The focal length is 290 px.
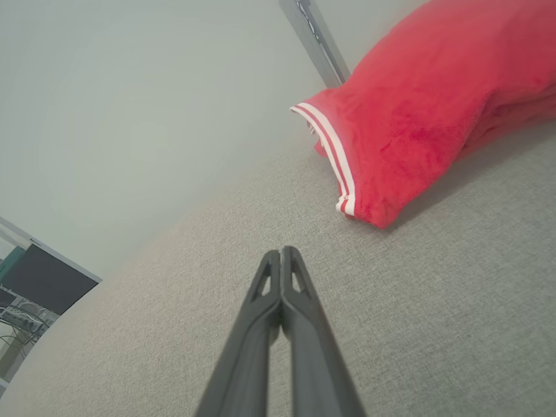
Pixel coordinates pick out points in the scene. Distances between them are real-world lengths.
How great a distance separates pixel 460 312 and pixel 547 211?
0.077 metres

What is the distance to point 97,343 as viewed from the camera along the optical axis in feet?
1.249

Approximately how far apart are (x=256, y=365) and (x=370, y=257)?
0.531 feet

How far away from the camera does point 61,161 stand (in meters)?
0.686

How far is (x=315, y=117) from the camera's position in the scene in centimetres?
27.0

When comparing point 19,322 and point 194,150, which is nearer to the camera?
point 194,150

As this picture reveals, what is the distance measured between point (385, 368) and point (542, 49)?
0.212m

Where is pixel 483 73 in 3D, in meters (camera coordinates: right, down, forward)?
(0.130, -0.085, 0.176)

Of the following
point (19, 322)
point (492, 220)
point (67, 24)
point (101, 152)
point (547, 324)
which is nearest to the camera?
point (547, 324)

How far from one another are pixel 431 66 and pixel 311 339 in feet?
0.715

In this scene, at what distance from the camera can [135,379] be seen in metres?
0.279

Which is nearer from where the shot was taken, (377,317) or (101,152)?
(377,317)

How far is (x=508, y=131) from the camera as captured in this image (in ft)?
0.672

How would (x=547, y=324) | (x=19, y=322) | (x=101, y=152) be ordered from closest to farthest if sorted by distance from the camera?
(x=547, y=324) → (x=101, y=152) → (x=19, y=322)

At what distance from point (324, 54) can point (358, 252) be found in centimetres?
59.8

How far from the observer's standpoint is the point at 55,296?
1.178 meters

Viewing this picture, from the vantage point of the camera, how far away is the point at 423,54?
0.217 metres

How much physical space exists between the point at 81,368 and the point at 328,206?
0.390 m

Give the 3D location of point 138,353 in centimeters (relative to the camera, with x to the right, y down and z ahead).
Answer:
(-15.0, 15.6, 30.5)

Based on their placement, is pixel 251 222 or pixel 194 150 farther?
pixel 194 150

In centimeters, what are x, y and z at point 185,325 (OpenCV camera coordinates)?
(-9.1, 11.5, 28.1)

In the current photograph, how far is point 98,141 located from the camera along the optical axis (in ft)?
2.231

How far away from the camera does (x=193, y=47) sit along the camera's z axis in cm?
61.7
